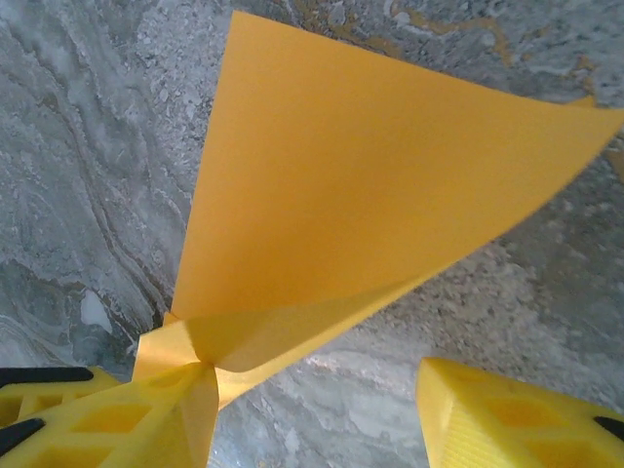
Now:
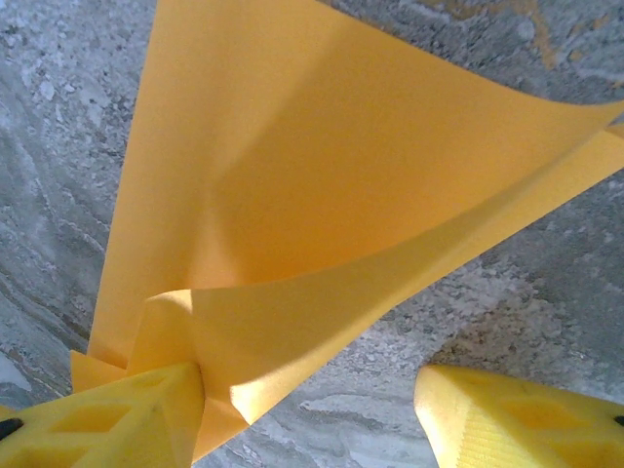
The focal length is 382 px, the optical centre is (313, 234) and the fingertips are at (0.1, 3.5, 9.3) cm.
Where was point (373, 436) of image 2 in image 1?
[370, 397]
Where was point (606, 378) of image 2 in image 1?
[580, 348]
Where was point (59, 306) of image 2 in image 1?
[143, 259]
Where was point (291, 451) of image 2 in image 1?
[299, 408]
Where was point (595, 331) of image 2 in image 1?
[566, 297]
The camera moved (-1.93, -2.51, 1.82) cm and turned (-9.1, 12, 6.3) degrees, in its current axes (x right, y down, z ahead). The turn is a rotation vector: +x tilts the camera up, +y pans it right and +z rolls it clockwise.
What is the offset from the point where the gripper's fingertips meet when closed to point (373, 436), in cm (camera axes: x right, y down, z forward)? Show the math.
Same point in image 1: (370, 397)
Lens distortion: small
With the camera's turn undone = (370, 397) rotated by (9.1, -12, -6.3) degrees = (302, 325)
Disparity in y = 325 - 436 = -111 px
Pixels from centre = 325 - 234 = 91 px
Depth = (focal length * move down - pixels from centre * move ahead) / disparity = (382 * (-2.51) - 91 * 1.82) / (-111) = (-958.82 - 165.62) / (-111) = -1124.44 / (-111) = 10.1 cm
Right of the camera = (x - centre x) * depth / focal length = (373 - 313) * 10.1 / 382 = 1.6 cm
Down from the camera = (y - centre y) * depth / focal length = (436 - 234) * 10.1 / 382 = 5.3 cm
Offset = (right, down, depth) - fingertips = (1.6, 5.3, 10.1) - (0.1, 3.5, 9.3) = (1.5, 1.8, 0.8) cm
Between the fingers? no
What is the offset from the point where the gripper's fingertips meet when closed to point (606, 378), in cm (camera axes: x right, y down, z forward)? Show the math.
Same point in image 1: (580, 348)
Lens distortion: small
With the camera's turn undone = (580, 348) rotated by (9.1, -12, -6.3) degrees = (476, 254)
Disparity in x = 476 - 606 = -130 px
Pixels from centre = 476 - 313 = 163 px
Depth = (focal length * move right - pixels from centre * move ahead) / disparity = (382 * (-1.93) - 163 * 1.82) / (-130) = (-737.26 - 296.66) / (-130) = -1033.92 / (-130) = 8.0 cm
Right of the camera = (x - centre x) * depth / focal length = (606 - 313) * 8.0 / 382 = 6.1 cm
Down from the camera = (y - centre y) * depth / focal length = (378 - 234) * 8.0 / 382 = 3.0 cm
Offset = (right, down, depth) - fingertips = (6.1, 3.0, 8.0) - (0.1, 3.5, 9.3) = (6.0, -0.5, -1.3) cm
Between the fingers? no
